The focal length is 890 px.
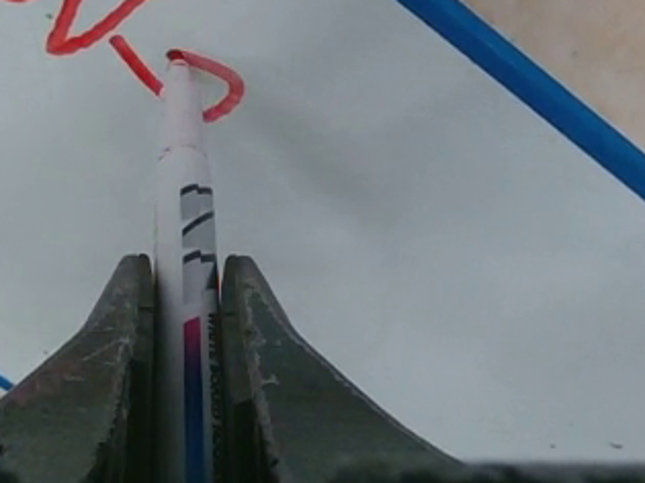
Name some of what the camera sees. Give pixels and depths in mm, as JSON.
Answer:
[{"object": "white marker", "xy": [185, 187], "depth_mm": 145}]

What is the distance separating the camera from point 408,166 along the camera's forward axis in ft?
0.601

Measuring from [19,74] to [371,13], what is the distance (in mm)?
85

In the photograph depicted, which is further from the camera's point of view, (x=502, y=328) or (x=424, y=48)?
(x=502, y=328)

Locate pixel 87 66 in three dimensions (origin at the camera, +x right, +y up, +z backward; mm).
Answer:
(-51, 38, -185)

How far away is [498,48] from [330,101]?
34 mm

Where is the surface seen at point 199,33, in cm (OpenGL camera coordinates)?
(-2.5, 4.1, -17.2)

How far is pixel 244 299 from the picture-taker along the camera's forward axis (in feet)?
0.376

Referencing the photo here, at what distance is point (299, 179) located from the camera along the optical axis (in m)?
0.193

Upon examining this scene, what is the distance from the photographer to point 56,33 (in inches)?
7.13

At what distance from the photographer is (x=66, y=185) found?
21.4cm

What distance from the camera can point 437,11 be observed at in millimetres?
155

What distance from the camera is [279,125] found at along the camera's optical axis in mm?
183

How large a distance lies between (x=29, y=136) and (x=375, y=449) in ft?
0.512

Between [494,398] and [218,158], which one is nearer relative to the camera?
[218,158]

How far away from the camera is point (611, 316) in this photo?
7.90 inches

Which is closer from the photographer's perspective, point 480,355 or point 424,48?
point 424,48

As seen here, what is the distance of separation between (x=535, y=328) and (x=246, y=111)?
82 mm
